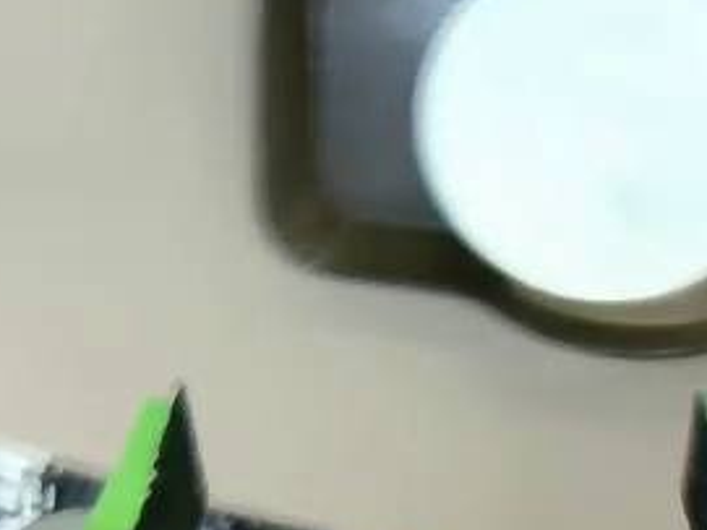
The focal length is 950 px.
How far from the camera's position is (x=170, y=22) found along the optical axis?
0.392m

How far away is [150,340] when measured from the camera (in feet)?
1.438

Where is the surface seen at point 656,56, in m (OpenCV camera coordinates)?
(0.092, -0.063, 0.274)

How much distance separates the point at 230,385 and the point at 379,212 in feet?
0.368

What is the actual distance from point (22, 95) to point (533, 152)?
0.844ft

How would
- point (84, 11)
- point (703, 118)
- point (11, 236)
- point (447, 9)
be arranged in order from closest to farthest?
point (703, 118) → point (447, 9) → point (84, 11) → point (11, 236)

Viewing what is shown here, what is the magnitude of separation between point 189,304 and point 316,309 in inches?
2.47

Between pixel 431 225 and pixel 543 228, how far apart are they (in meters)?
0.081

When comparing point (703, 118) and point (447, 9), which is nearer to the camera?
point (703, 118)

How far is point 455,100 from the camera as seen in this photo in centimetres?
29.9

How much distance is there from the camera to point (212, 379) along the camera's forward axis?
0.432 meters

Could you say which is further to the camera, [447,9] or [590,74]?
[447,9]

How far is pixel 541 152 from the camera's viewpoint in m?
0.294

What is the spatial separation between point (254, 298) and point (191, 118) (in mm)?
83

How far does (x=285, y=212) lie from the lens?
379 mm

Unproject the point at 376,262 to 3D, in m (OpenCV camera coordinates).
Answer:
(0.009, -0.001, 0.372)

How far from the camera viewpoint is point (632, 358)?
0.327 metres

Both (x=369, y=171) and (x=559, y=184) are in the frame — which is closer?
(x=559, y=184)

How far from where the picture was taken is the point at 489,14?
0.288 meters

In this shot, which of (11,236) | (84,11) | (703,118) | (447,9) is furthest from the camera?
(11,236)

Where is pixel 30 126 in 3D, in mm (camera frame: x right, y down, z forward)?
(-155, -63, 432)

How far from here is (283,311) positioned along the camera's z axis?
41.0cm

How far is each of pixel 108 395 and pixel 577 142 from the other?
0.274 meters
